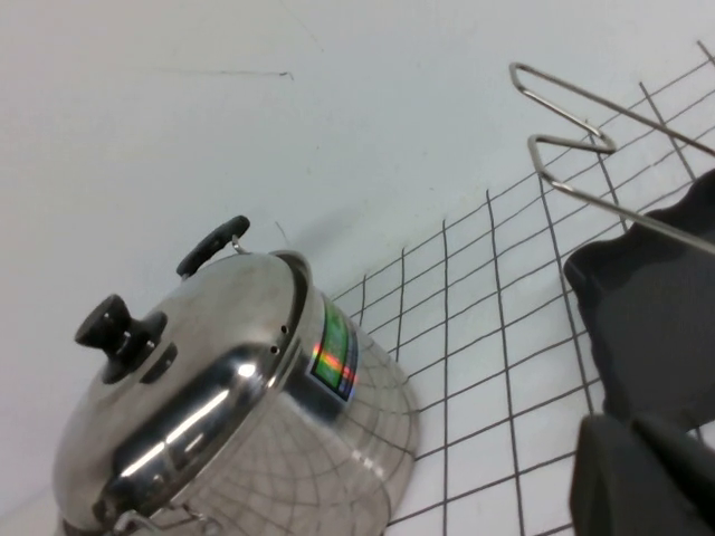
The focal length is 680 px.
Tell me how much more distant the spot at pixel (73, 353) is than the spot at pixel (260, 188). 13.8 cm
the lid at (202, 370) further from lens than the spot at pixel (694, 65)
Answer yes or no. No
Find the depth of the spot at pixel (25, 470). 87.1 cm
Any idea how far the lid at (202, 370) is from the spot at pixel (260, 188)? 27.9 cm
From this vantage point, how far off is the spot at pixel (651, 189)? 45.6 cm
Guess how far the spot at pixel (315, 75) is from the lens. 53.7 cm
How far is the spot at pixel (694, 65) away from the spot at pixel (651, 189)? 11.7 cm
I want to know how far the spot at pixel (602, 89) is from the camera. 53.3 cm
